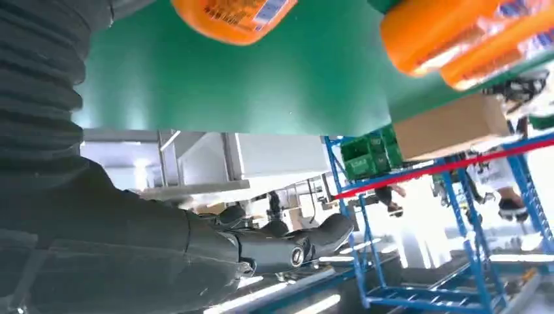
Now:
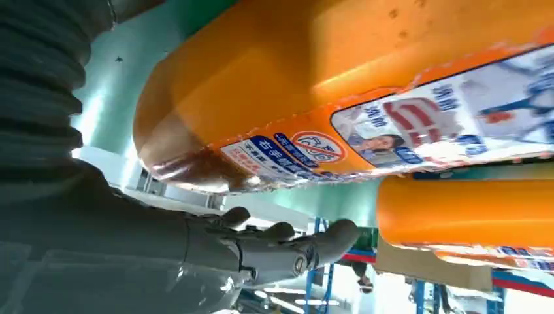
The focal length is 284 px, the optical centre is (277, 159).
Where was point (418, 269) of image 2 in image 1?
[439, 142]
